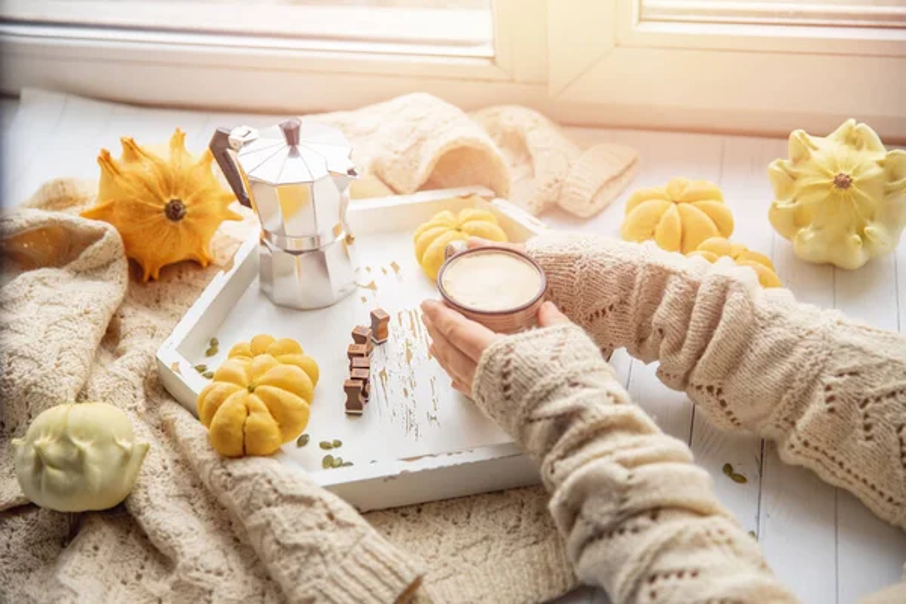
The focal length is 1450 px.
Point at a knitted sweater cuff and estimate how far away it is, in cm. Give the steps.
Location: (532, 372)
Edge pixels: (477, 403), (589, 338)
Span in pixels = √((589 - 477)² + (403 - 338)²) = 129 px
Real span ≈ 9.3 cm
Distance = focal length × real span / span in pixels = 1450 × 9.3 / 129 = 104.5 cm
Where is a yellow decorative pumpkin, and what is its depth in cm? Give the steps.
Location: (162, 204)
Edge pixels: (98, 157), (210, 239)
Span in pixels = √((210 - 98)² + (239 - 157)²) = 139 px
Real span ≈ 12.0 cm
Distance = focal length × real span / span in pixels = 1450 × 12.0 / 139 = 125.2 cm
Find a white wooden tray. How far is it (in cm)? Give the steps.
Location: (402, 369)
Edge pixels: (239, 251), (511, 486)
Span in pixels = √((511 - 239)² + (486 - 251)²) = 359 px
Real span ≈ 28.7 cm
Distance = focal length × real span / span in pixels = 1450 × 28.7 / 359 = 115.9 cm
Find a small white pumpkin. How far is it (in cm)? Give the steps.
Location: (79, 458)
Edge pixels: (15, 468), (147, 446)
Span in pixels = √((147 - 15)² + (468 - 446)²) = 134 px
Real span ≈ 9.8 cm
Distance = focal length × real span / span in pixels = 1450 × 9.8 / 134 = 106.0 cm
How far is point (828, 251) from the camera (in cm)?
124.3
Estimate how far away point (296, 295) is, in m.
1.219
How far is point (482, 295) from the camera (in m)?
1.103
